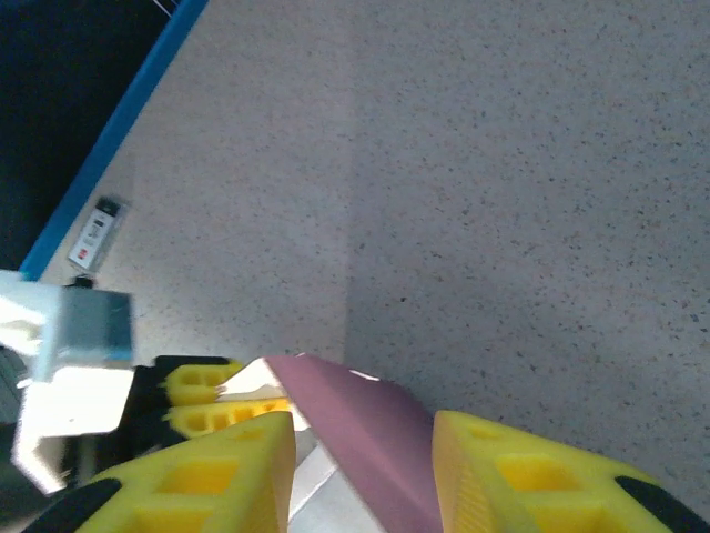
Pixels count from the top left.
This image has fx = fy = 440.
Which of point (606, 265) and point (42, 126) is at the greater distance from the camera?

point (42, 126)

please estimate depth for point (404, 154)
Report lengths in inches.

14.3 inches

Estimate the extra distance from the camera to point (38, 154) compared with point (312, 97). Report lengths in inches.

5.1 inches

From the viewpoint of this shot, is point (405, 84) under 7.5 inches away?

no

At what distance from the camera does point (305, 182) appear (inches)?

15.8 inches

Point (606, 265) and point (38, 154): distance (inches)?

25.8 inches

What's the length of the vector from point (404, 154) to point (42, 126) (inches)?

19.2 inches

